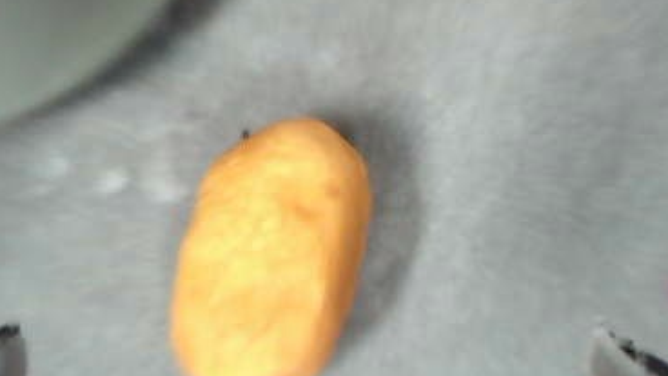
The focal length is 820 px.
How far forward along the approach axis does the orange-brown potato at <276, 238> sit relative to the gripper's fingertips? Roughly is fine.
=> Estimated 104 mm.
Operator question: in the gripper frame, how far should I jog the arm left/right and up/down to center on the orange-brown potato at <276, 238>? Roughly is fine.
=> Aligning the claw with the orange-brown potato at <276, 238> in the tool frame takes 14 mm left and 28 mm down.
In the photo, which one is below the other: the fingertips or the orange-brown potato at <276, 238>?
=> The fingertips appear below the orange-brown potato at <276, 238> in the photo.
